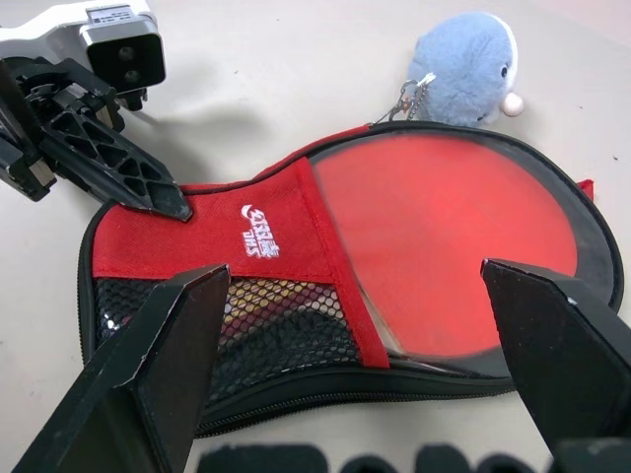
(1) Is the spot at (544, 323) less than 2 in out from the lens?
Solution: nope
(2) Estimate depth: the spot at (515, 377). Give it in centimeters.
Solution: 8.5
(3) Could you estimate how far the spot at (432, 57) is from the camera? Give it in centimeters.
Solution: 24.5
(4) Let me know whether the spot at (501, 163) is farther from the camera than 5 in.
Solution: yep
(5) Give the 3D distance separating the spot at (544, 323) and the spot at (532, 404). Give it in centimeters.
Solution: 1.9
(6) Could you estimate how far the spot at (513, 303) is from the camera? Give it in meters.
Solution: 0.087
